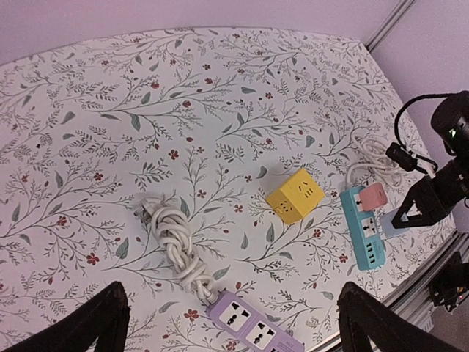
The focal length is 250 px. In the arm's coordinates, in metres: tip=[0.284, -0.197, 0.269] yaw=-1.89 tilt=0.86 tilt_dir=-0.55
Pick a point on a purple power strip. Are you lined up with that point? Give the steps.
Purple power strip: at (230, 312)
Where the gripper would land, going straight down: (187, 280)
Gap right in the image: about 0.060 m
Gap up in the image: about -0.044 m
Image right, in the arm's axes = (cos(yaw), sin(yaw)) = (cos(-1.89), sin(-1.89)) = (-0.314, -0.949)
Image up, in the arm's axes = (-sin(yaw), cos(yaw)) = (0.949, -0.314)
Move = gap right * image right + gap up * image up = 0.060 * (-0.314, -0.949) + (-0.044) * (0.949, -0.314) = (-0.061, -0.043) m
Goal = tip + move = (0.284, -0.197) + (-0.061, -0.043) = (0.223, -0.240) m
Length of the move = sqrt((-0.061)^2 + (-0.043)^2) = 0.075 m
Lined up (within 0.02 m)? 0.075 >= 0.02, so no
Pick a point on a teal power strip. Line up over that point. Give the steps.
Teal power strip: at (368, 247)
Where the gripper would land, going straight down: (187, 280)
Gap right in the image: about 0.317 m
Gap up in the image: about 0.041 m
Image right, in the arm's axes = (cos(yaw), sin(yaw)) = (cos(-1.89), sin(-1.89)) = (-0.314, -0.949)
Image up, in the arm's axes = (-sin(yaw), cos(yaw)) = (0.949, -0.314)
Move = gap right * image right + gap up * image up = 0.317 * (-0.314, -0.949) + 0.041 * (0.949, -0.314) = (-0.061, -0.314) m
Goal = tip + move = (0.284, -0.197) + (-0.061, -0.314) = (0.223, -0.511) m
Length of the move = sqrt((-0.061)^2 + (-0.314)^2) = 0.320 m
Lined up before moving (within 0.02 m)? 0.320 >= 0.02, so no
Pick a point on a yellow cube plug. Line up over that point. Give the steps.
Yellow cube plug: at (298, 196)
Where the gripper would land, going straight down: (187, 280)
Gap right in the image: about 0.154 m
Gap up in the image: about 0.119 m
Image right, in the arm's axes = (cos(yaw), sin(yaw)) = (cos(-1.89), sin(-1.89)) = (-0.314, -0.949)
Image up, in the arm's axes = (-sin(yaw), cos(yaw)) = (0.949, -0.314)
Move = gap right * image right + gap up * image up = 0.154 * (-0.314, -0.949) + 0.119 * (0.949, -0.314) = (0.065, -0.184) m
Goal = tip + move = (0.284, -0.197) + (0.065, -0.184) = (0.349, -0.381) m
Length of the move = sqrt(0.065^2 + (-0.184)^2) = 0.195 m
Lined up before moving (within 0.02 m)? 0.195 >= 0.02, so no
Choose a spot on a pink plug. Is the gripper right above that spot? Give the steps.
Pink plug: at (374, 197)
Where the gripper would land, going straight down: (187, 280)
Gap right in the image: about 0.311 m
Gap up in the image: about 0.125 m
Image right, in the arm's axes = (cos(yaw), sin(yaw)) = (cos(-1.89), sin(-1.89)) = (-0.314, -0.949)
Image up, in the arm's axes = (-sin(yaw), cos(yaw)) = (0.949, -0.314)
Move = gap right * image right + gap up * image up = 0.311 * (-0.314, -0.949) + 0.125 * (0.949, -0.314) = (0.021, -0.334) m
Goal = tip + move = (0.284, -0.197) + (0.021, -0.334) = (0.305, -0.531) m
Length of the move = sqrt(0.021^2 + (-0.334)^2) = 0.335 m
Lined up (within 0.02 m)? 0.335 >= 0.02, so no
